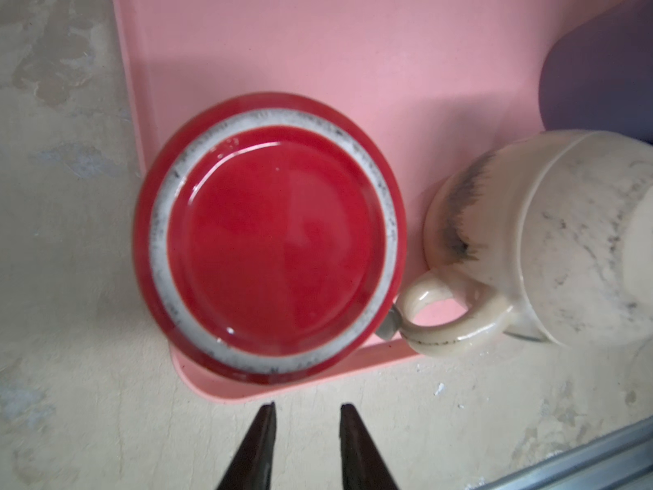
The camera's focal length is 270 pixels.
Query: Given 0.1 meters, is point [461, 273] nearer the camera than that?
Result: no
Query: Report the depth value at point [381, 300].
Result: 86 millimeters
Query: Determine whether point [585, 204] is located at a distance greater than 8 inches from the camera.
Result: no
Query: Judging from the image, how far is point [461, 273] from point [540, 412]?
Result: 173 millimeters
